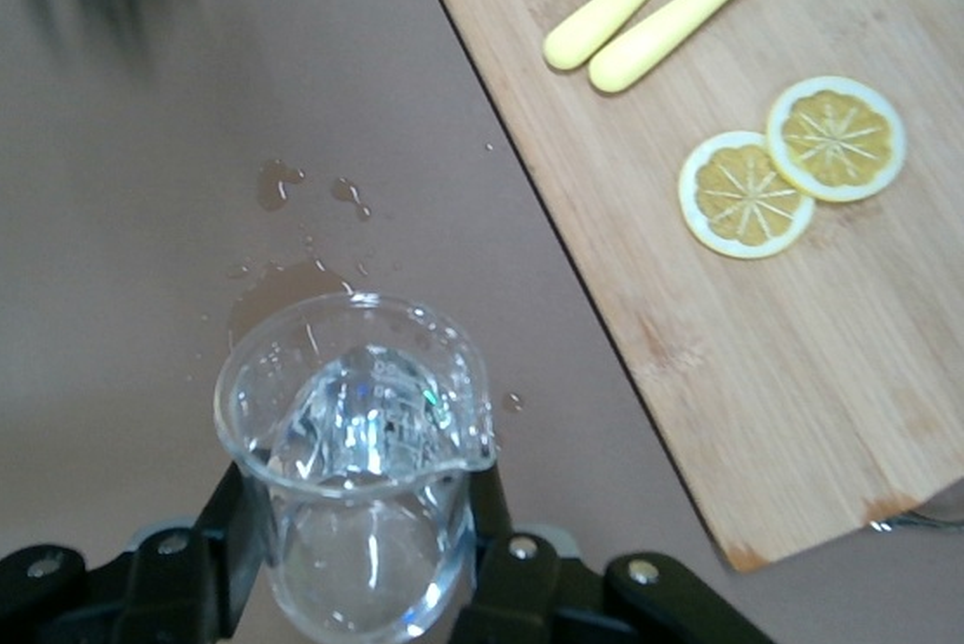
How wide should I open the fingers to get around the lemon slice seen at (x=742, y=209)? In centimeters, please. 5.9 cm
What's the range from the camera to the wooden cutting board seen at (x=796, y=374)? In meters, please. 0.292 m
